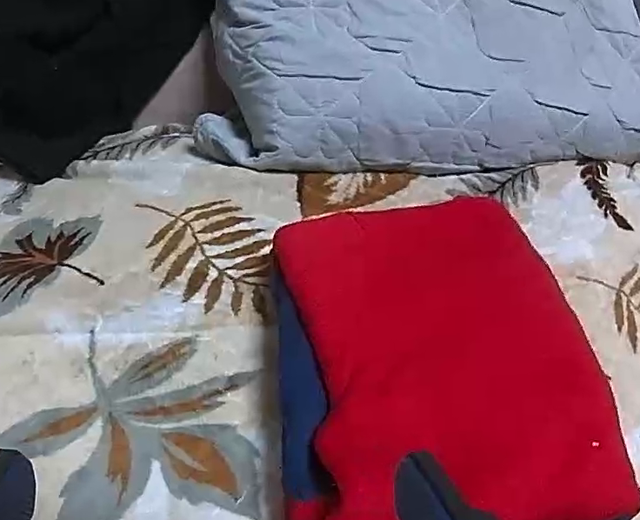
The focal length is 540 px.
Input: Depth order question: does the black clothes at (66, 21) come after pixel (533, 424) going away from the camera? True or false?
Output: true
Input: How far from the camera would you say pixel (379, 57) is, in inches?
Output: 18.9 inches
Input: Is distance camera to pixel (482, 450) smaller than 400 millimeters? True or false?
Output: true
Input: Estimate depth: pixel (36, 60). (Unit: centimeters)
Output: 49.2 centimeters
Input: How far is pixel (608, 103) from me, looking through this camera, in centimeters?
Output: 54.6 centimeters
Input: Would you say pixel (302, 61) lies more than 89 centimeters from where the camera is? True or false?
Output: false
